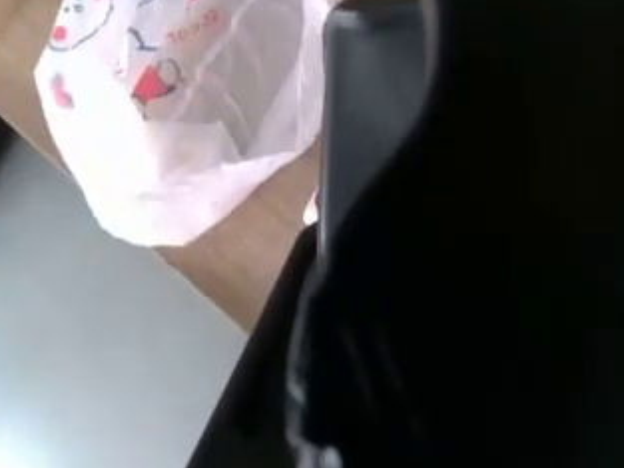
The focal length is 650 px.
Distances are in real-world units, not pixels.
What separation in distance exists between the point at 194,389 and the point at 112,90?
99.3cm

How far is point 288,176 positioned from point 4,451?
55.69 inches

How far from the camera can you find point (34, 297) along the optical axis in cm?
176.4

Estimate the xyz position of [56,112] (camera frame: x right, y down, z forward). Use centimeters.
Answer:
(-18.7, -9.0, 51.3)

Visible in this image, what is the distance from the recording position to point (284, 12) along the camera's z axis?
598 mm

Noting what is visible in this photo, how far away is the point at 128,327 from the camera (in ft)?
5.186

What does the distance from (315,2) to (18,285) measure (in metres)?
1.529

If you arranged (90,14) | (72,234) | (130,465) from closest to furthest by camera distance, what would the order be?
(90,14) < (130,465) < (72,234)

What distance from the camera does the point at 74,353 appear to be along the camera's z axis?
5.355 ft

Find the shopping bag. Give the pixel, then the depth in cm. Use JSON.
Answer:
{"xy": [182, 74], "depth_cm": 63.3}

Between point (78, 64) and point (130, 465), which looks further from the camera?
point (130, 465)

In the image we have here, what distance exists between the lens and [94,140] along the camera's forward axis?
0.525 m

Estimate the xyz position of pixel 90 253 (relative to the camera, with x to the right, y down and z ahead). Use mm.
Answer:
(-554, 53, 1727)

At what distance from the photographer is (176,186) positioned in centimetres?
50.3

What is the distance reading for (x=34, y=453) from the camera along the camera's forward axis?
1.578m

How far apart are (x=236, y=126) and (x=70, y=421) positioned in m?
1.222

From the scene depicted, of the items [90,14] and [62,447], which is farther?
[62,447]

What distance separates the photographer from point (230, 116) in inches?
23.12
